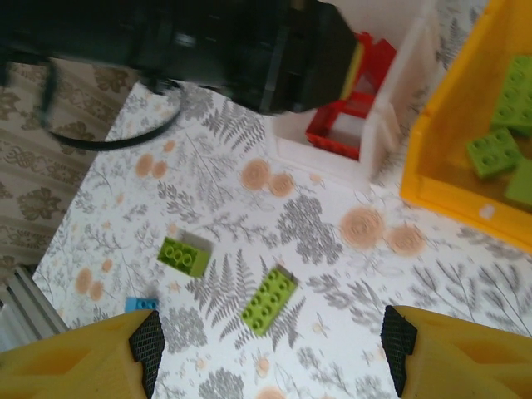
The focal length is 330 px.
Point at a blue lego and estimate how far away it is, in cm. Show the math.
Location: (145, 302)
Edges: (125, 304), (157, 304)
Apparent span = 157 - 125 = 32 px
Physical span ≈ 3.7 cm
Depth = focal length * physical span / apparent span = 330 * 3.7 / 32 = 38.2 cm
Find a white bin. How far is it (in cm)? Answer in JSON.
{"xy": [409, 71], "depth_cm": 27.3}
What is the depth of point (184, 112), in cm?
50.5
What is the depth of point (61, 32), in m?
0.12
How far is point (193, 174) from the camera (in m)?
0.45
